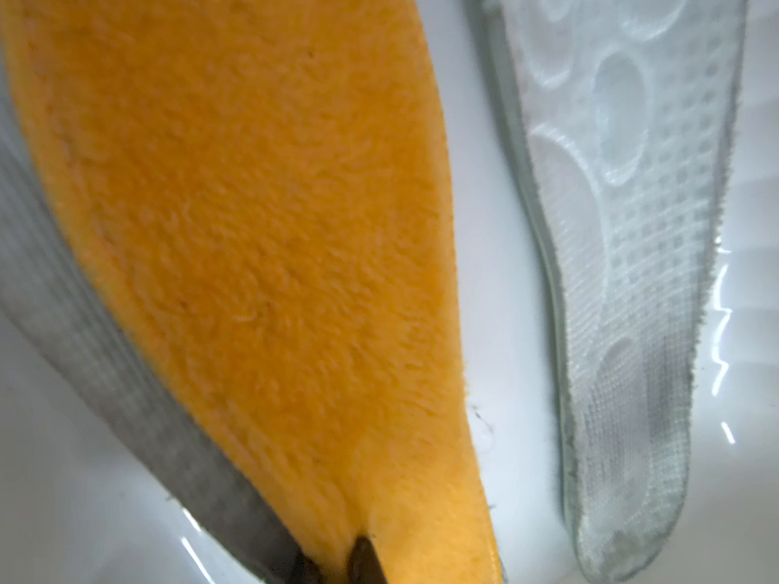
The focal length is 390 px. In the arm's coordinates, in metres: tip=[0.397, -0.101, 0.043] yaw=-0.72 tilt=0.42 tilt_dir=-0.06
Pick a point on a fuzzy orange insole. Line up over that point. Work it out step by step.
Fuzzy orange insole: at (251, 250)
Going straight down, the gripper lands at: (340, 558)
Gap right in the image ≈ -0.017 m
Gap up in the image ≈ 0.068 m
Image right, in the arm's axes = (cos(yaw), sin(yaw)) = (cos(-0.72), sin(-0.72)) = (0.752, -0.659)
Image up, in the arm's axes = (-sin(yaw), cos(yaw)) = (0.659, 0.752)
Move = gap right × image right + gap up × image up = -0.017 × (0.752, -0.659) + 0.068 × (0.659, 0.752) = (0.032, 0.062) m
Goal = tip + move = (0.397, -0.101) + (0.032, 0.062) = (0.429, -0.039) m
Distance to move = √(0.032² + 0.062²) = 0.070 m
Lined up before moving (within 0.02 m)? 0.070 ≥ 0.02, so no
